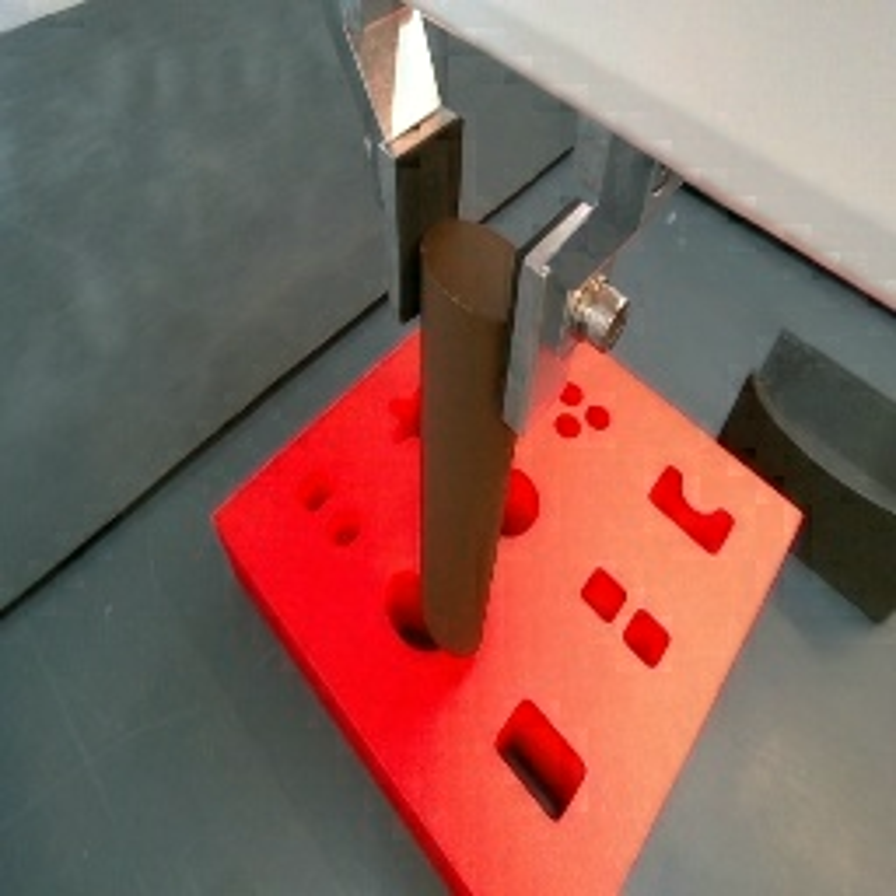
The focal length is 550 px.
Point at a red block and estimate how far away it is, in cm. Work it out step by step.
Location: (638, 558)
Opposite edges: (361, 753), (702, 436)
Size in the image = √((702 − 361)² + (753 − 436)²) = 466 px
True size ≈ 23.0 cm
Depth = focal length × true size ÷ size in the image = 550 × 23.0 ÷ 466 = 27.1 cm
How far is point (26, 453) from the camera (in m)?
0.313
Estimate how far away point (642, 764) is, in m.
0.233
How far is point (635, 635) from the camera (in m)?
0.279
